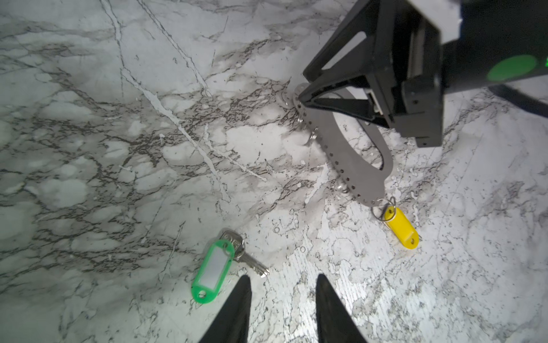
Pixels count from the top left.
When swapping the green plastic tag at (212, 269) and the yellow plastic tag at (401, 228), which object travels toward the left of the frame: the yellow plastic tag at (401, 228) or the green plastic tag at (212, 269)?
the yellow plastic tag
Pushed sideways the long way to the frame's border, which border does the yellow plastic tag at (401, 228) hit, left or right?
left
